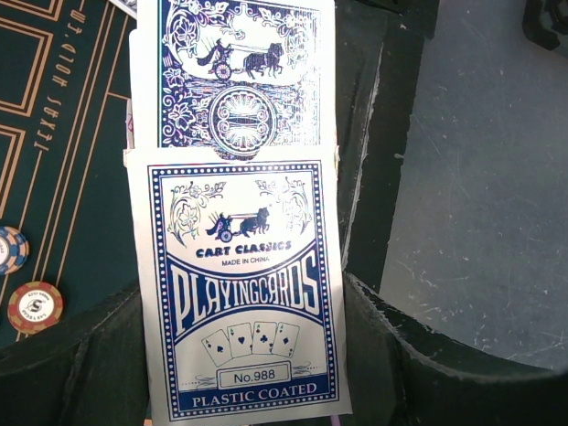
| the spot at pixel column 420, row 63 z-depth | 17.8 inches |
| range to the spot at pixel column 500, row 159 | 18.8 inches |
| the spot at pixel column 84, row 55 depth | 13.8 inches |
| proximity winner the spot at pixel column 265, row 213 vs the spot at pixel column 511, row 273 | the spot at pixel column 265, row 213 |
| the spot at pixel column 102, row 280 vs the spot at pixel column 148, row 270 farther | the spot at pixel column 102, row 280 |
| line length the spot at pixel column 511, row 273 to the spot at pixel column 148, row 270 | 18.8 inches |
